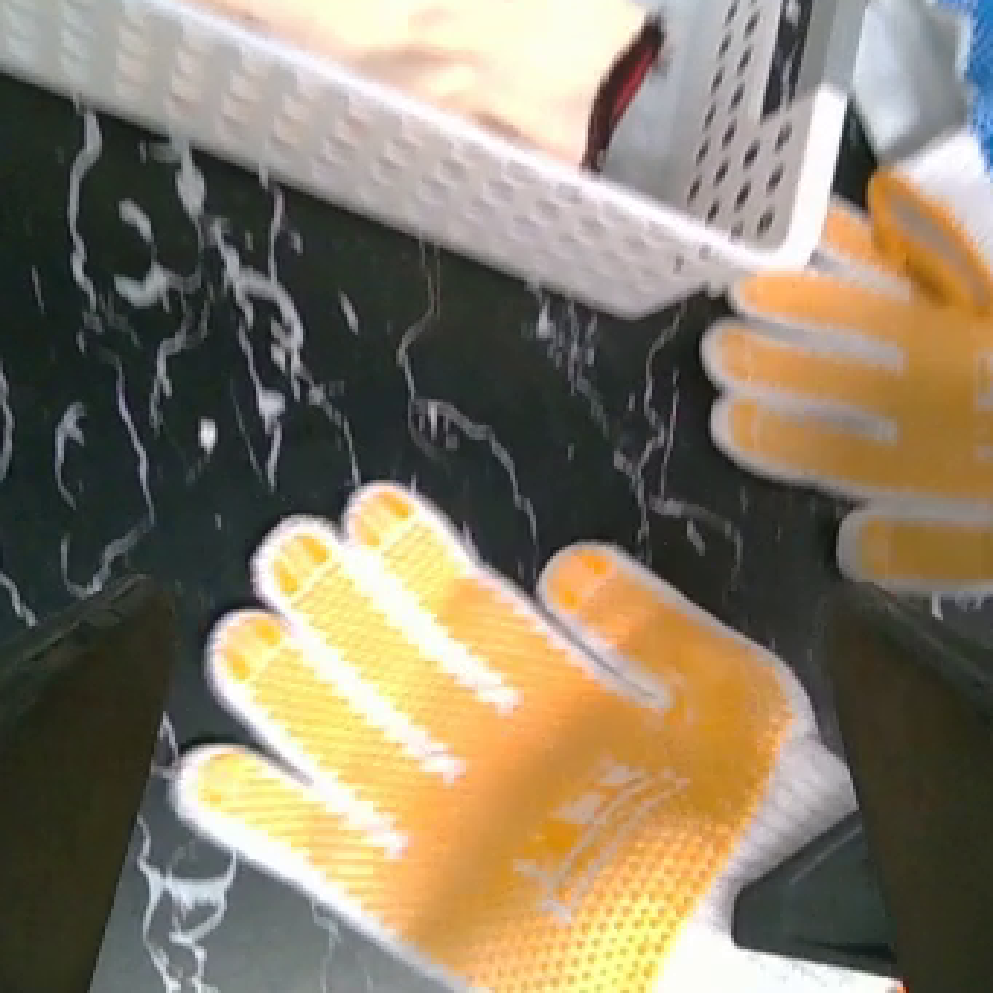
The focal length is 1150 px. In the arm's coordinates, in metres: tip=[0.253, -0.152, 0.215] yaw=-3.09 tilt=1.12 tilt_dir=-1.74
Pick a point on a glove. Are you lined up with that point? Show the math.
Glove: pixel (534, 793)
Where the gripper would land if lowered straight down: (220, 656)
Error right in the image ≈ 0.089 m
Error up in the image ≈ -0.039 m
Image right, in the arm's axes = (cos(yaw), sin(yaw)) = (cos(-3.09), sin(-3.09)) = (-0.999, -0.052)
Image up, in the arm's axes = (-sin(yaw), cos(yaw)) = (0.052, -0.999)
Move = error right * image right + error up * image up = 0.089 * (-0.999, -0.052) + (-0.039) * (0.052, -0.999) = (-0.091, 0.034) m
Goal = tip + move = (0.253, -0.152) + (-0.091, 0.034) = (0.162, -0.118) m
Distance to move = sqrt((-0.091)^2 + 0.034^2) = 0.097 m
Lined up (within 0.02 m)? 0.097 >= 0.02, so no
